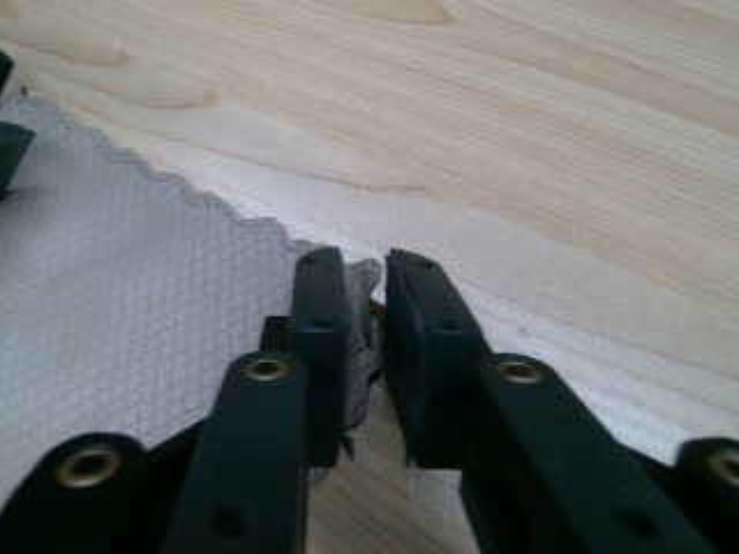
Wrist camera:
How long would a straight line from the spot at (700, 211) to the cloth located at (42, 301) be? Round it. 6 inches
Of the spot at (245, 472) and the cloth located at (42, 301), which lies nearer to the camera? the spot at (245, 472)
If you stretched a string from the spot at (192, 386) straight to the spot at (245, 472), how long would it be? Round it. 2 inches
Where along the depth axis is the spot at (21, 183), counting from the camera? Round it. 5 inches
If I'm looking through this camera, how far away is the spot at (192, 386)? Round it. 4 inches
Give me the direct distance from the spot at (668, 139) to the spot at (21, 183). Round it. 7 inches
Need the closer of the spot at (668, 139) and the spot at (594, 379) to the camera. the spot at (594, 379)
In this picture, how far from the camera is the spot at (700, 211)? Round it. 5 inches
